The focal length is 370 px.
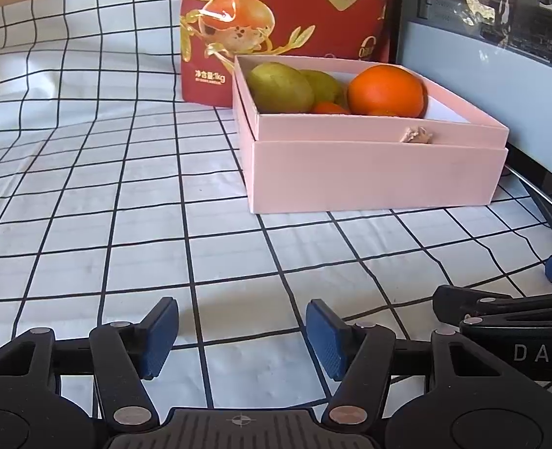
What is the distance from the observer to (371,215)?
0.245 m

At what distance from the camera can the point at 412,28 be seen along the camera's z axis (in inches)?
15.21

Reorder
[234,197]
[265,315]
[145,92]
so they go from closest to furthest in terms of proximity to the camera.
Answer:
[265,315] < [234,197] < [145,92]

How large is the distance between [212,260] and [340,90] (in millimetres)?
233

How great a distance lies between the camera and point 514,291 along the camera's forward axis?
19.0 cm

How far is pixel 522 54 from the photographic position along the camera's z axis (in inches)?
9.63

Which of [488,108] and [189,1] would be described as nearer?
[488,108]

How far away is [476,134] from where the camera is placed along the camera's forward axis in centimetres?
22.7

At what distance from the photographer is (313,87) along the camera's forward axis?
0.330 meters

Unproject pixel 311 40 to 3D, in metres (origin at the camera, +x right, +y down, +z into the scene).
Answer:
(0.042, -0.196, 0.359)

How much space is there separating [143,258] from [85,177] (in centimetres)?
12.0

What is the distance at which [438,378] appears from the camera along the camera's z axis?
0.233 feet

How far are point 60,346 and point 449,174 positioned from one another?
0.821 feet

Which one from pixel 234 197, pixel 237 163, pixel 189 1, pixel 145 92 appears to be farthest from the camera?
pixel 145 92

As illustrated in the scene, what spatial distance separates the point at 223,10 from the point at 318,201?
0.819 feet

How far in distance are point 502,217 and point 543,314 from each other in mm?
177

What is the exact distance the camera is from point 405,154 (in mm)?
227

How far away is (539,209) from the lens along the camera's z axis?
0.256 m

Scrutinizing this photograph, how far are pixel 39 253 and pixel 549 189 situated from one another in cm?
37.4

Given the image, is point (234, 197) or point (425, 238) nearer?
point (425, 238)

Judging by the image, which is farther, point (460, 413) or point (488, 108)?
point (488, 108)

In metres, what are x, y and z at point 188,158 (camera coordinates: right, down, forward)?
(-0.072, -0.055, 0.297)

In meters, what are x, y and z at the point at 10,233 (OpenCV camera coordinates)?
(-0.180, 0.006, 0.202)
